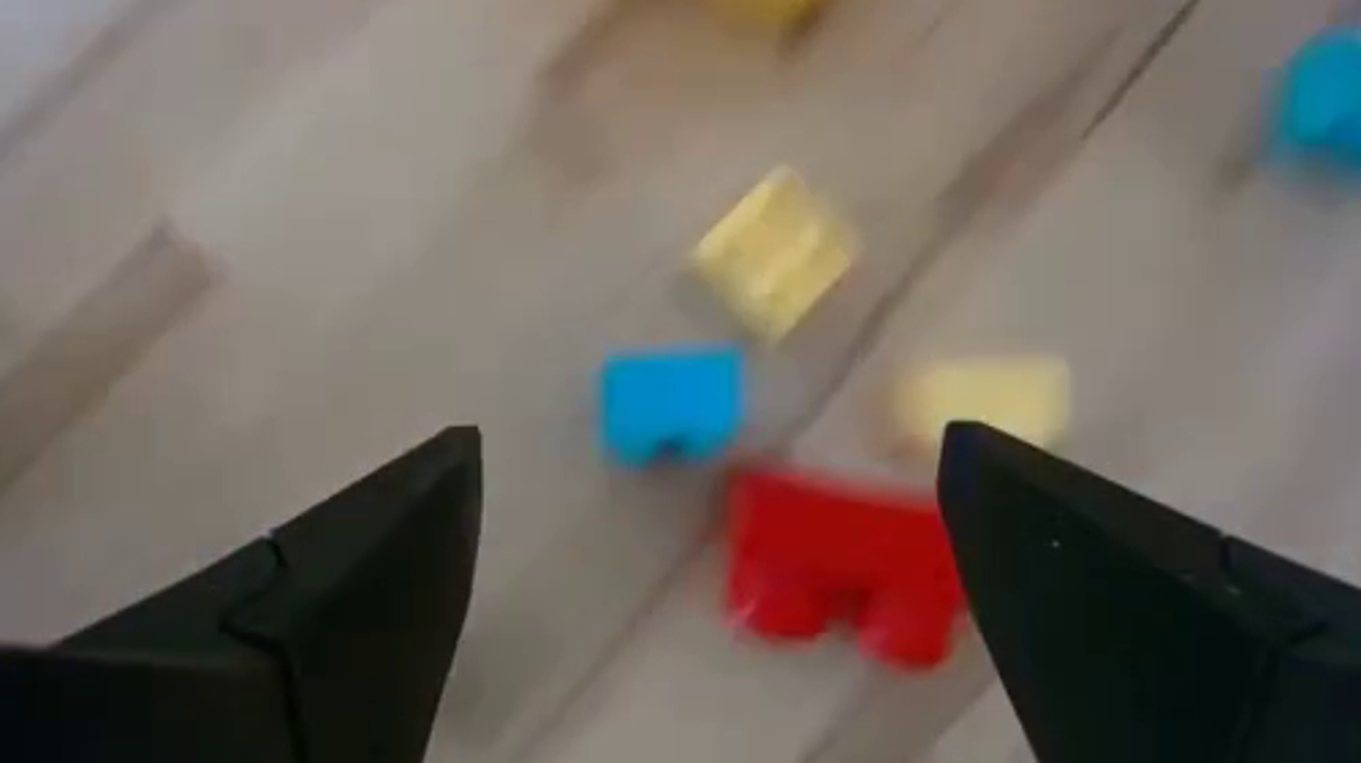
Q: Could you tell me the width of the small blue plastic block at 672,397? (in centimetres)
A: About 3.4 centimetres
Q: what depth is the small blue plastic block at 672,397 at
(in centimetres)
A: About 20.6 centimetres
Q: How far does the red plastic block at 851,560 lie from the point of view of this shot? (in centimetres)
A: About 20.3 centimetres
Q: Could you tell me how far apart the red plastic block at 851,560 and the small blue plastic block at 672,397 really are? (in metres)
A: About 0.056 metres
